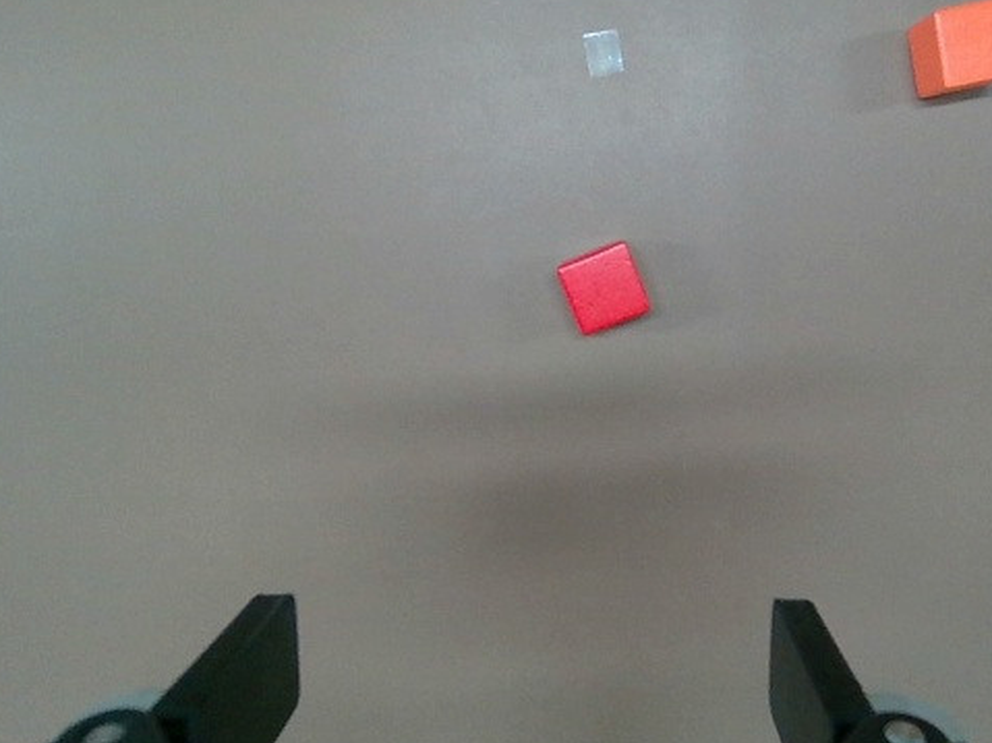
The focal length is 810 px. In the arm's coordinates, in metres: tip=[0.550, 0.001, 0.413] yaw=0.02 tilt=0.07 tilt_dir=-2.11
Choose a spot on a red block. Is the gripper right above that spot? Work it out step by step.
Red block: pixel (603, 282)
Going straight down, the gripper lands at: (595, 321)
Gap right in the picture ≈ 0.007 m
Gap up in the picture ≈ 0.026 m
Picture right, in the arm's axes = (cos(yaw), sin(yaw)) = (cos(0.02), sin(0.02)) = (1.000, 0.020)
Picture up, in the arm's axes = (-sin(yaw), cos(yaw)) = (-0.020, 1.000)
Move = gap right × picture right + gap up × picture up = 0.007 × (1.000, 0.020) + 0.026 × (-0.020, 1.000) = (0.006, 0.026) m
New position = tip + move = (0.550, 0.001) + (0.006, 0.026) = (0.556, 0.027) m
Distance to move = √(0.006² + 0.026²) = 0.027 m
Lined up (within 0.02 m)? 0.027 ≥ 0.02, so no
